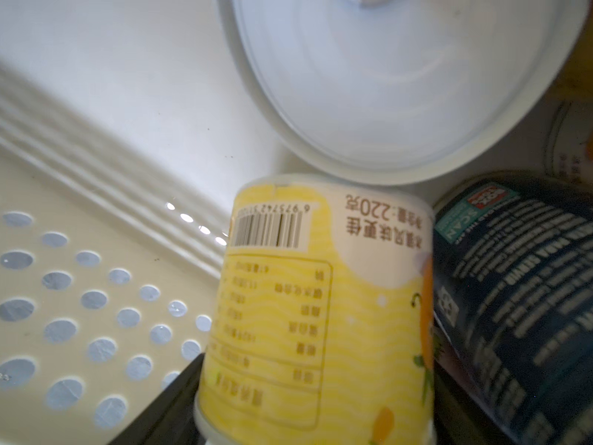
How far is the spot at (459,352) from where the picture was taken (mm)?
Roughly 89 mm.
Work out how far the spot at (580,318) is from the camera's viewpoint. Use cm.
Roughly 5.7 cm.
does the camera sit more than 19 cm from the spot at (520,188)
No.
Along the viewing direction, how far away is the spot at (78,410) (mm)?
Roughly 89 mm.
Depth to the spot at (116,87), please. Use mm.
Roughly 111 mm.
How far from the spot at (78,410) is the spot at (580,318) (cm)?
Roughly 15.2 cm.
